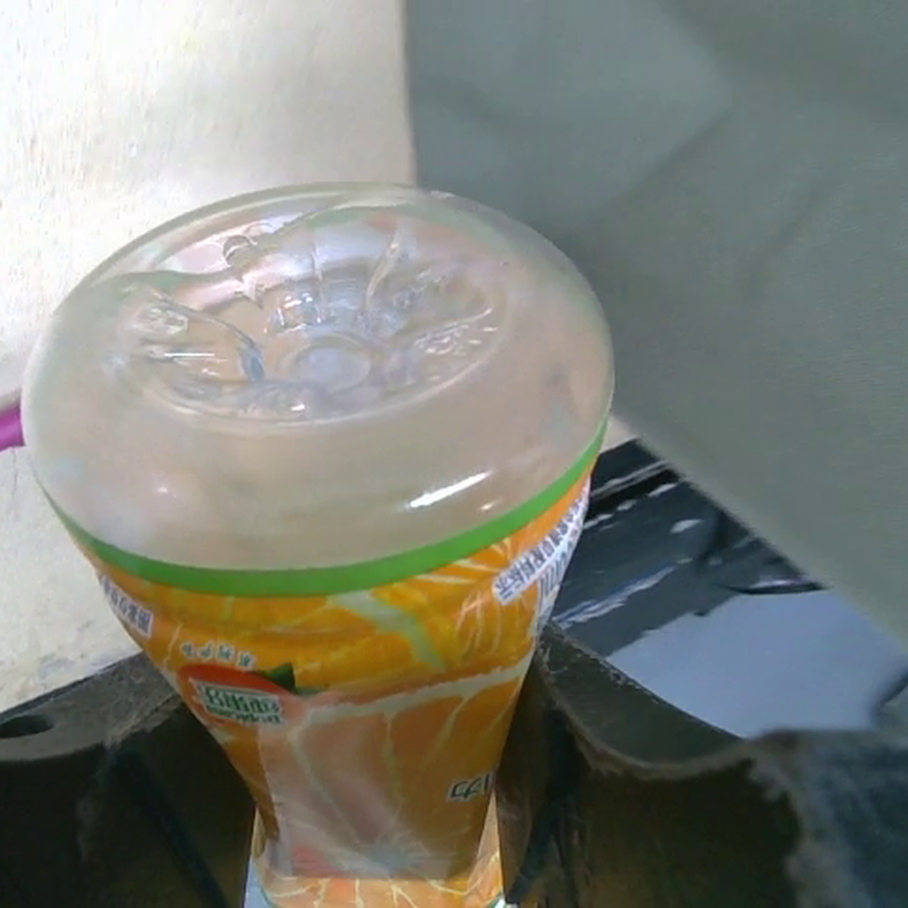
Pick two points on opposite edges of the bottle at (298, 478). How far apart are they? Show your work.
Physical size ≈ 7.5 cm
Edges: (236, 768), (362, 186)
Size in the image = √((362 − 236)² + (768 − 186)²) = 595 px
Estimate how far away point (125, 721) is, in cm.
7.3
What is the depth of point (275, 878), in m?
0.112
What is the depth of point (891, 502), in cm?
15.9
